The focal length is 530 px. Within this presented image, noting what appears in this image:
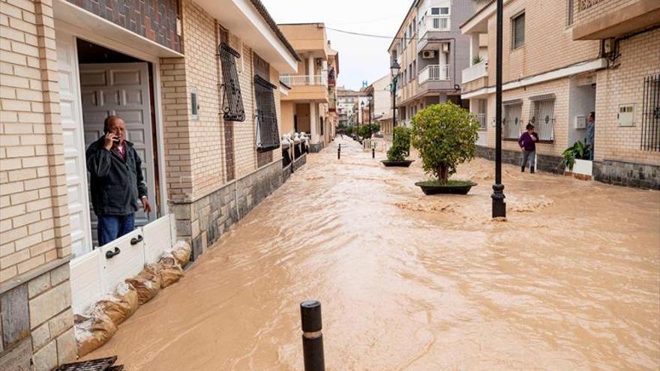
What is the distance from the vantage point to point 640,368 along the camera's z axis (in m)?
3.62

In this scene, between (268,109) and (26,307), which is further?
(268,109)

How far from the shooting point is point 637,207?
941 cm

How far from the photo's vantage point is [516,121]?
757 inches

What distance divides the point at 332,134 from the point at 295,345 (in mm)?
60343

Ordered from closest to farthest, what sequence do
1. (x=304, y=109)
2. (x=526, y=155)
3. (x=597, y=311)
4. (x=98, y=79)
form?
(x=597, y=311), (x=98, y=79), (x=526, y=155), (x=304, y=109)

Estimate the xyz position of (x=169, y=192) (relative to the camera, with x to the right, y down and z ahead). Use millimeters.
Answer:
(-1957, 91, 6418)

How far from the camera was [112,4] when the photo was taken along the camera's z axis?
4.61m

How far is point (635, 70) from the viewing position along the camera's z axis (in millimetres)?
11789

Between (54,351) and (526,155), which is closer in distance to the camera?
(54,351)

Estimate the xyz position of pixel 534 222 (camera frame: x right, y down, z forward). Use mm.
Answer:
(3242, 583, 8367)

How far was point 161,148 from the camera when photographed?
6.33 metres

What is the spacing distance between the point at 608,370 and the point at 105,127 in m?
4.66

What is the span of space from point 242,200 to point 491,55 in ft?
50.5

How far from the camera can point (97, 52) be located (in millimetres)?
5895

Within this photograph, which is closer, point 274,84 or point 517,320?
point 517,320

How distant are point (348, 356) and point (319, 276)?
204cm

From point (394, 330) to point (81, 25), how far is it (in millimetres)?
3707

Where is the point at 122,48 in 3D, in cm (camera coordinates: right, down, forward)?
(-212, -140, 540)

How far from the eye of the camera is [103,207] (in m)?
4.98

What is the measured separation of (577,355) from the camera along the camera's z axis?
3.77 metres

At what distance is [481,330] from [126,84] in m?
4.68

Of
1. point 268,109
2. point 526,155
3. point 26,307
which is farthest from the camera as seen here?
point 526,155
